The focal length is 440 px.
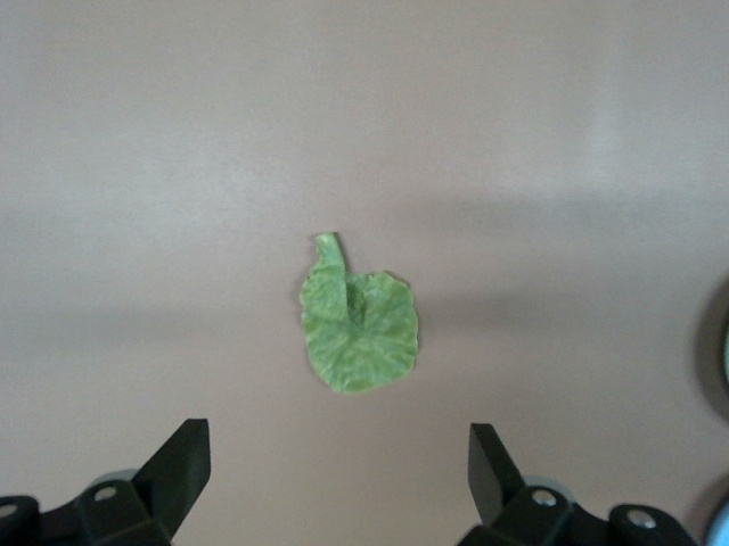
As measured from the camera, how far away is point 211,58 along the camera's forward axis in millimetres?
365

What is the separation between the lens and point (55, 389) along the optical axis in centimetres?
40.7

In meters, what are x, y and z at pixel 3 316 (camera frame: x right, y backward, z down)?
(-0.328, -0.394, 0.035)

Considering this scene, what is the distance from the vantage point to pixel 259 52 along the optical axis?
0.365 metres

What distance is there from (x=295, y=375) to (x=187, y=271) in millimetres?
137

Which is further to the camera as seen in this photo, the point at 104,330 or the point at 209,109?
the point at 104,330

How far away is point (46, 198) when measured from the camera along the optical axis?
0.379 metres

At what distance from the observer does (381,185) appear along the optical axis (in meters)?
0.386

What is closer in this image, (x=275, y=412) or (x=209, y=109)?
(x=209, y=109)

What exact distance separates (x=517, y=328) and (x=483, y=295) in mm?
46

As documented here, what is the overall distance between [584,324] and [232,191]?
1.128 ft

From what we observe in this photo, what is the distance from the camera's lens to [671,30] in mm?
372

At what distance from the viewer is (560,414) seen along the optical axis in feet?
1.401

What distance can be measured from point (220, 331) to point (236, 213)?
10.9 cm

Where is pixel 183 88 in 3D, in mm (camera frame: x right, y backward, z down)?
(-154, -368, -159)

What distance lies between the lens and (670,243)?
0.402m

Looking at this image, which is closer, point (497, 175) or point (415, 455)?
point (497, 175)

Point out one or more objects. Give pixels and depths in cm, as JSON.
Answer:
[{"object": "lettuce", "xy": [358, 331], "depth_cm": 40.2}]
